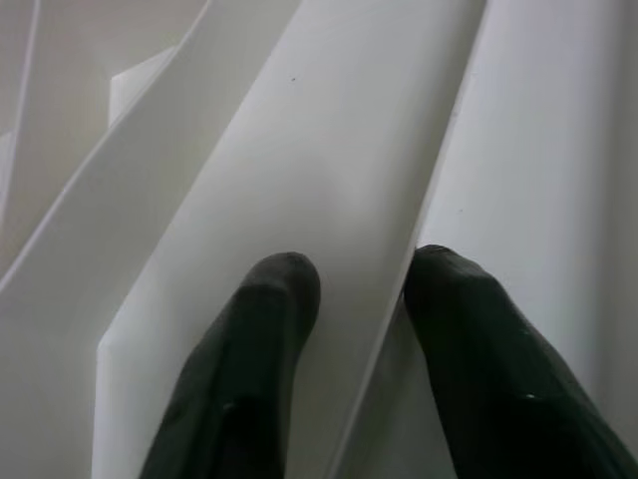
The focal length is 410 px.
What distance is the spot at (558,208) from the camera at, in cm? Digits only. 11.4
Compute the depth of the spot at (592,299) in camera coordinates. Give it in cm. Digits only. 9.6
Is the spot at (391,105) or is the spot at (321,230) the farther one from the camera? spot at (391,105)
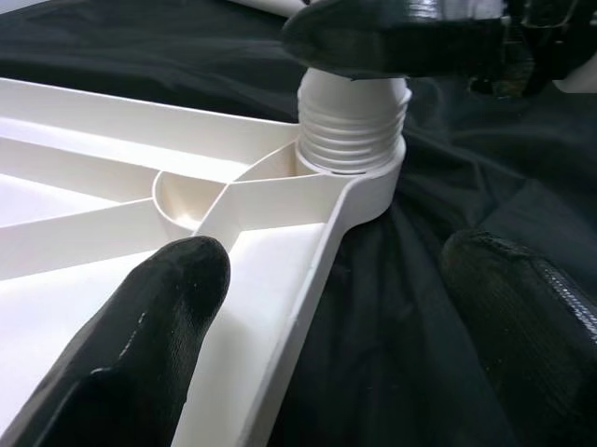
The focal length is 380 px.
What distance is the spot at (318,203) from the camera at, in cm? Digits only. 18.3
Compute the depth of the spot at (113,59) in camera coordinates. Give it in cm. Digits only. 33.0
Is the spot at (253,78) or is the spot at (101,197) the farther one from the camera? spot at (253,78)
